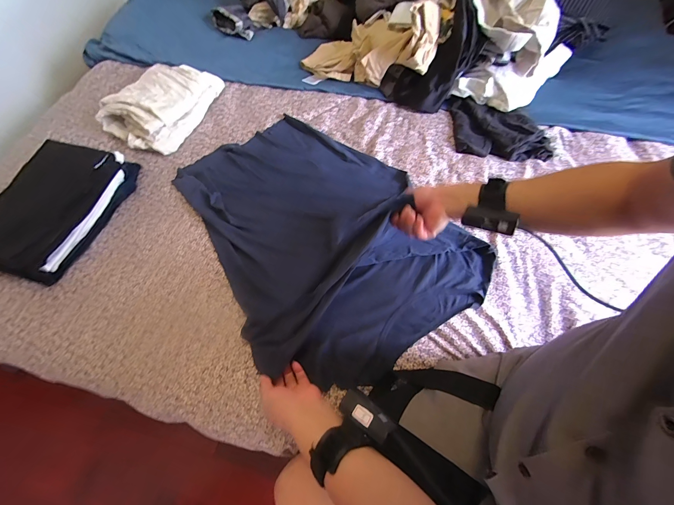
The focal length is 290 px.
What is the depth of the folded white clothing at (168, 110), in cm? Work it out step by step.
Opposite edges: (186, 65), (129, 147)
Actual size: about 26.3 cm
Size in pixels = sqrt((186 - 129)^2 + (147 - 65)^2) = 100 px
Distance from the camera = focal length * actual size / size in pixels = 290 * 26.3 / 100 = 76.3 cm
